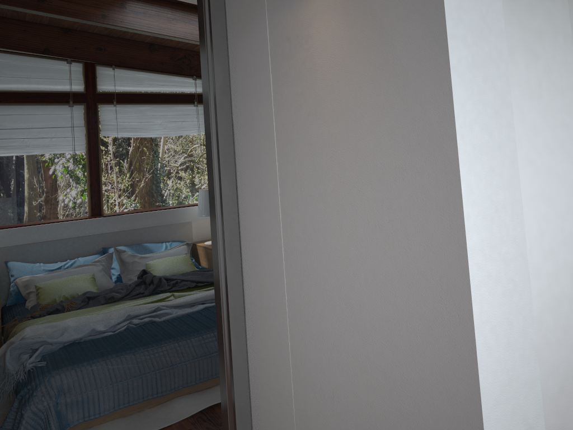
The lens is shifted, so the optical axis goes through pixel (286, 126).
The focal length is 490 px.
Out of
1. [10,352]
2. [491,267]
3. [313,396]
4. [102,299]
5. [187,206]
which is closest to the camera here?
[491,267]

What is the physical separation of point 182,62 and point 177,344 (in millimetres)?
3542

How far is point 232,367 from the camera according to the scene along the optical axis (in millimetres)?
1354

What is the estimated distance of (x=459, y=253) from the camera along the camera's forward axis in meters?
0.77

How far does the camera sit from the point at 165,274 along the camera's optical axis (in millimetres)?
4447

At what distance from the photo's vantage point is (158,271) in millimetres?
4452

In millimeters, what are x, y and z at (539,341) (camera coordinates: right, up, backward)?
(902, -765, -1740)

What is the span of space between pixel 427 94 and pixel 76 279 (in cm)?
410

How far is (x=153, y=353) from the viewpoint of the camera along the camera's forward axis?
292cm

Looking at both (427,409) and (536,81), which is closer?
(427,409)

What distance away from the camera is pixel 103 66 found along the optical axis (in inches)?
207

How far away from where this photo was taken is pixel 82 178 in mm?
5071

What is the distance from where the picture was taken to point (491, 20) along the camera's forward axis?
842 mm

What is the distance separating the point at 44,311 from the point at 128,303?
1.96ft

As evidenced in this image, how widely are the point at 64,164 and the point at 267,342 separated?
4.32 meters

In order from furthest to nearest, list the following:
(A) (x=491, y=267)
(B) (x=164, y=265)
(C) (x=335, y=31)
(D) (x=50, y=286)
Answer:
(B) (x=164, y=265) → (D) (x=50, y=286) → (C) (x=335, y=31) → (A) (x=491, y=267)

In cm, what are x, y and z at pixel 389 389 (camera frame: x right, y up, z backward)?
(19, -49, -91)

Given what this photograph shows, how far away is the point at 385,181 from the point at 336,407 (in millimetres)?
525

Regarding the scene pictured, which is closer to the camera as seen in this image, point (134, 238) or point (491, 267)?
point (491, 267)

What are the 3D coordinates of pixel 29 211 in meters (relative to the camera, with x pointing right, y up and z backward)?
(-2.52, -0.83, -4.79)

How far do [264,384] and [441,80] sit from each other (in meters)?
0.97

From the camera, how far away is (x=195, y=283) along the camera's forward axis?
4002 mm

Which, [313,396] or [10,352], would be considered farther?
[10,352]
